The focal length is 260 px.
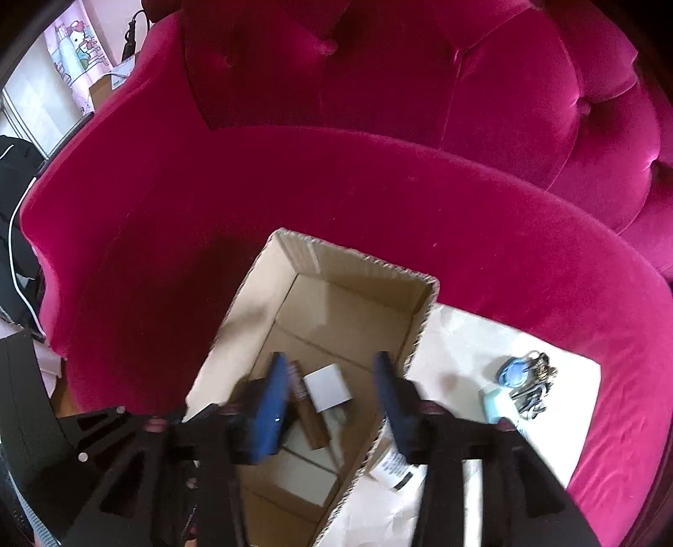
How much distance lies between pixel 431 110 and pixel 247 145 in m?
0.277

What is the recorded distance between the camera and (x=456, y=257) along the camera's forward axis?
230 mm

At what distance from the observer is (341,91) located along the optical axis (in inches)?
11.31

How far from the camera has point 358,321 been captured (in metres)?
0.215

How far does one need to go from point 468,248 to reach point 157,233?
39.0 centimetres

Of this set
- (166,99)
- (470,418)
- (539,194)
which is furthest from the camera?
(166,99)

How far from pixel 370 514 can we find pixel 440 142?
1.435 ft

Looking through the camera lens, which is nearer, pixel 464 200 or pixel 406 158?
pixel 464 200

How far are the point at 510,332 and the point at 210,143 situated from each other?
1.689ft

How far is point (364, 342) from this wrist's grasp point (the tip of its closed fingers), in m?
0.083

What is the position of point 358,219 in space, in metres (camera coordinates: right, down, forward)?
(0.028, -0.076, 0.261)

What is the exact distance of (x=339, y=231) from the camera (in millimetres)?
258

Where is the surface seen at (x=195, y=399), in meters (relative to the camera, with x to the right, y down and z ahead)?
(-0.091, 0.071, 0.148)

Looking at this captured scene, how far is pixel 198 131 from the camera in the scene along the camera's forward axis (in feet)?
1.347

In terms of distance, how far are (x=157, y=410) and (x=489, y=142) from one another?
20.17 inches

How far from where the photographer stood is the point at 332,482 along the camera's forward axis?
16.9 centimetres

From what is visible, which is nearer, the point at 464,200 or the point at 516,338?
the point at 516,338

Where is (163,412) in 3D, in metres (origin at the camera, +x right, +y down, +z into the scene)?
(-0.173, 0.122, 0.208)

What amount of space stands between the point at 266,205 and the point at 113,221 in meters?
0.300

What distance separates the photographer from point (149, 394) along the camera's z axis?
0.709 feet

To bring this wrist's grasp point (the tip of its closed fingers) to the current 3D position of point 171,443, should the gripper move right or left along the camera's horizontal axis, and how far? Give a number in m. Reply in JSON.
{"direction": "left", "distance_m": 0.052}

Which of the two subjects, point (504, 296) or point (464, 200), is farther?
point (464, 200)

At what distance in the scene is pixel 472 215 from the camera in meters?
0.245

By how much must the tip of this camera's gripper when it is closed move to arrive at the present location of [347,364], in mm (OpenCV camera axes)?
(12, 21, 76)

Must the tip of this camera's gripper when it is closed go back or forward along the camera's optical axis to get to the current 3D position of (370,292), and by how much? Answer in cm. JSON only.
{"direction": "forward", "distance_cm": 8.0}

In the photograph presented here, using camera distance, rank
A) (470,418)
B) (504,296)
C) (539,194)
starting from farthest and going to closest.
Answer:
1. (539,194)
2. (504,296)
3. (470,418)

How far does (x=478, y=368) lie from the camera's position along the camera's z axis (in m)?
0.190
